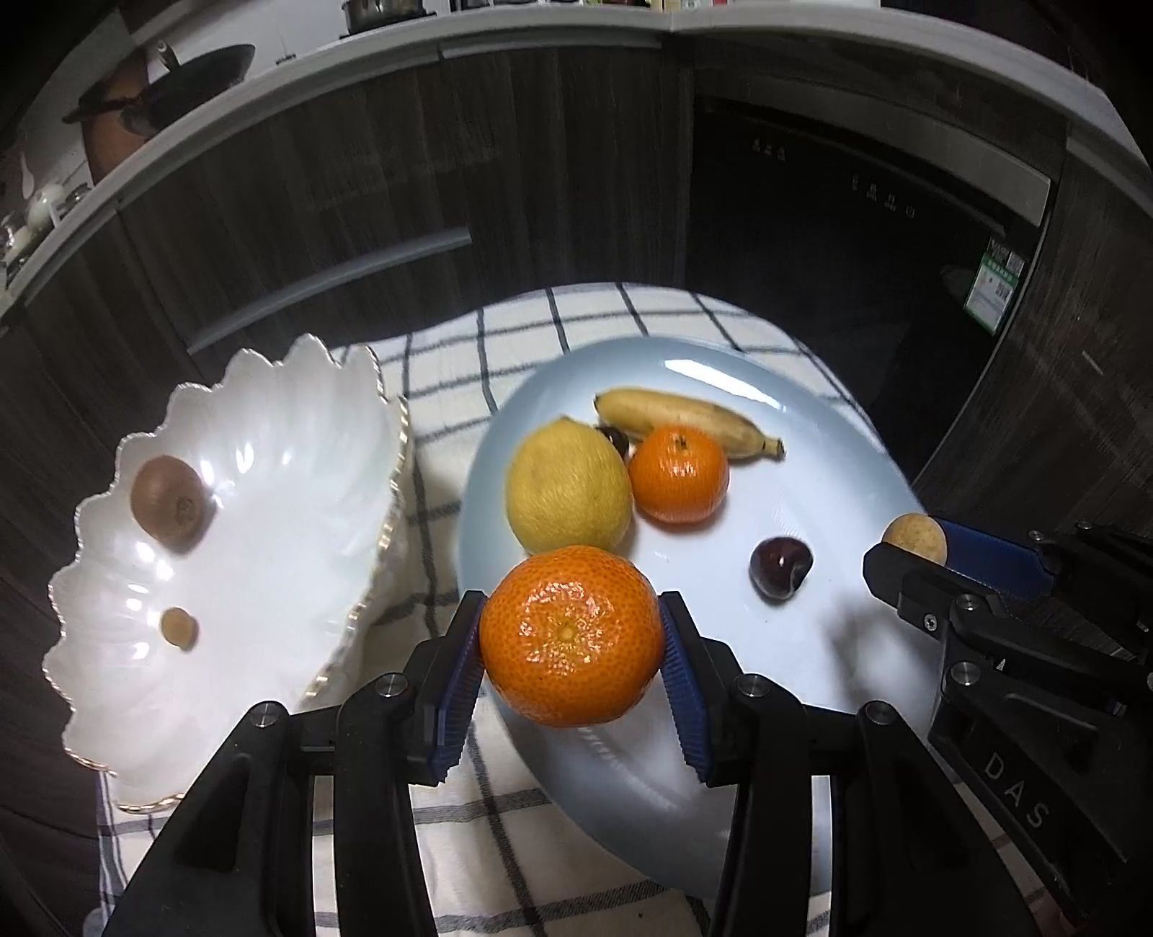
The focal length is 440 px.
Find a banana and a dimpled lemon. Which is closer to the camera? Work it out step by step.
Banana: at (634, 411), depth ≈ 23.3 cm
Dimpled lemon: at (566, 483), depth ≈ 17.2 cm
Compare the depths: 17.2 < 23.3
Answer: dimpled lemon
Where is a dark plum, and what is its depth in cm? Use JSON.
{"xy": [782, 561], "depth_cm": 17.3}
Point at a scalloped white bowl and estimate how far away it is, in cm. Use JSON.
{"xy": [297, 447], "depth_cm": 25.7}
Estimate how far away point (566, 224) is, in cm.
69.9
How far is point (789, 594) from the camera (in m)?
0.175
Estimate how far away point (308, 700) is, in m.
0.105
